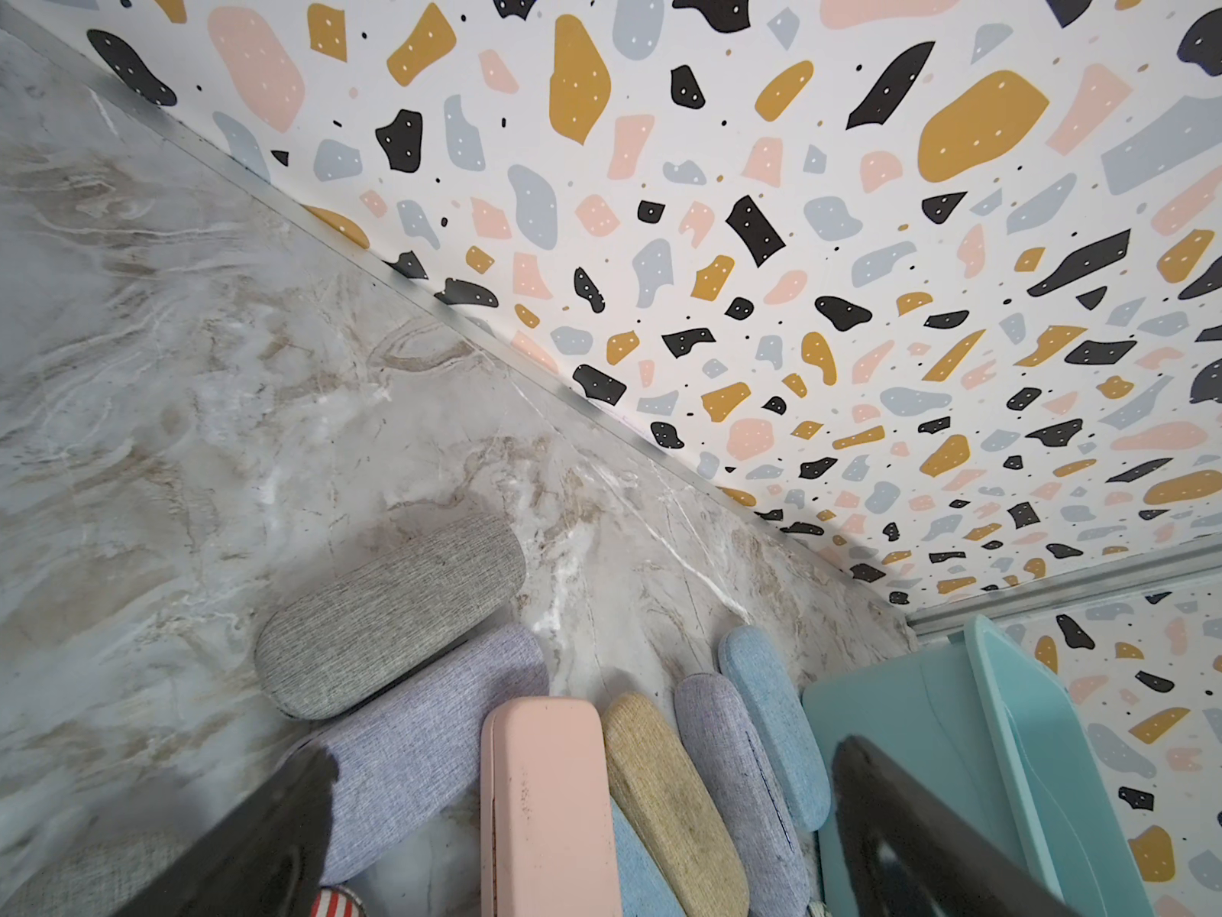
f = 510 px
The breadth of the grey fabric case located at (337, 644) is about 5.6cm.
The camera is separated from the pink case located at (551, 867) by 24.6cm.
Along its longest axis, the grey fabric case located at (337, 644) measures 15.3cm.
